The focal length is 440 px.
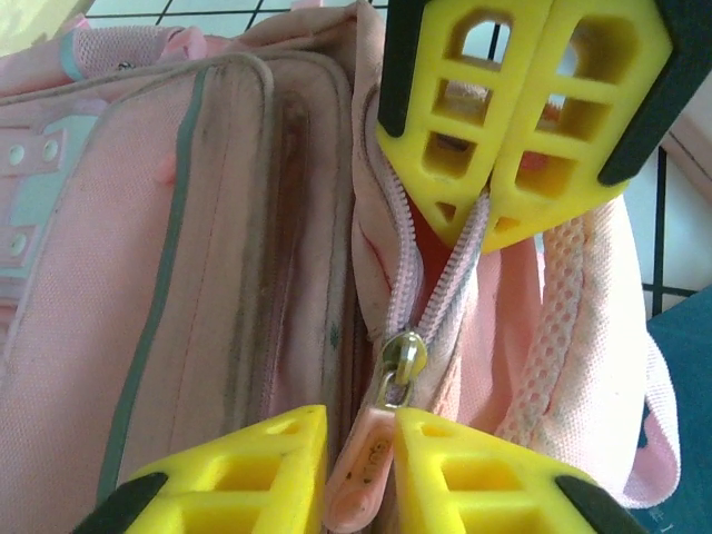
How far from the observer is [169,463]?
6.7 centimetres

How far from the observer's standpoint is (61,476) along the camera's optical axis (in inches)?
6.99

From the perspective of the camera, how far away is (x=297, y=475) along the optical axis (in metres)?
0.07

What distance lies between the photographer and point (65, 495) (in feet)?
0.57

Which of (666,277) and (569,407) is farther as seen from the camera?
(666,277)

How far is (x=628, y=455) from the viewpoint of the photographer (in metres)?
0.10

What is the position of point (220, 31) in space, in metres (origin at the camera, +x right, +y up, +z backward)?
(-0.113, 0.202, -0.371)

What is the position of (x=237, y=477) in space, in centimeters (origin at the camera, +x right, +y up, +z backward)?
(-1.9, -3.5, -7.3)

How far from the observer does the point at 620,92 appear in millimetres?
74

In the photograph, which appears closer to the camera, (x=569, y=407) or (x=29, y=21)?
(x=569, y=407)

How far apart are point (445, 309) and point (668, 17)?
6.4 centimetres

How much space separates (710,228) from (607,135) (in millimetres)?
185

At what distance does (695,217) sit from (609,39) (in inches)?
7.61

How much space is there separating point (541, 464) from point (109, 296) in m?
0.20

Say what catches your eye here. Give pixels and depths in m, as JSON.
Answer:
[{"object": "metal slider", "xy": [403, 358], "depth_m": 0.096}]

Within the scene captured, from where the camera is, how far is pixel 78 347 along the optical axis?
198mm

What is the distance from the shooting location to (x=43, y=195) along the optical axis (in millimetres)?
255
